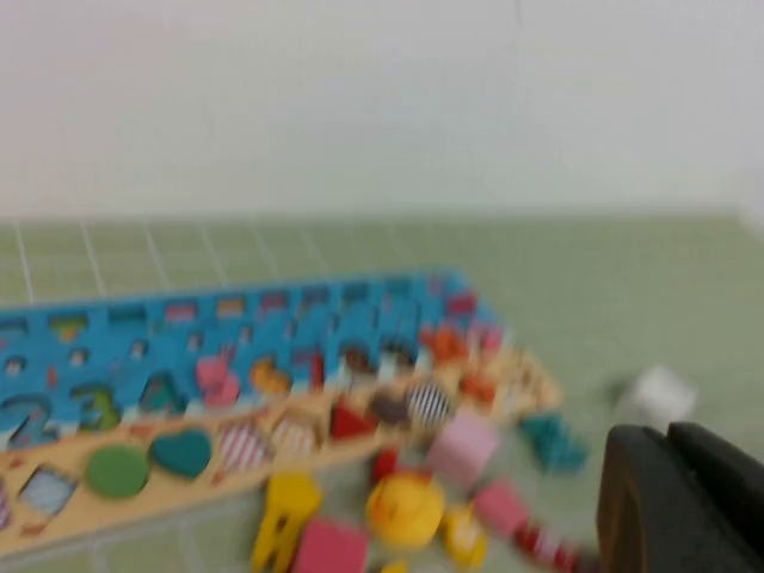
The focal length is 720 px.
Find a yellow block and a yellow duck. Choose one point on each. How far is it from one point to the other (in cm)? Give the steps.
Yellow block: at (293, 496), depth ≈ 43.6 cm
Yellow duck: at (407, 504), depth ≈ 43.8 cm
Gap across the image ≈ 6.9 cm
Depth gap = 43.8 − 43.6 = 0.2 cm
Straight-line distance = √(gap across the image² + depth gap²) = √(6.9² + 0.2²) = 6.9 cm
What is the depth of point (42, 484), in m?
0.413
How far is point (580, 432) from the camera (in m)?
0.594
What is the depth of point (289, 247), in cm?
65.7
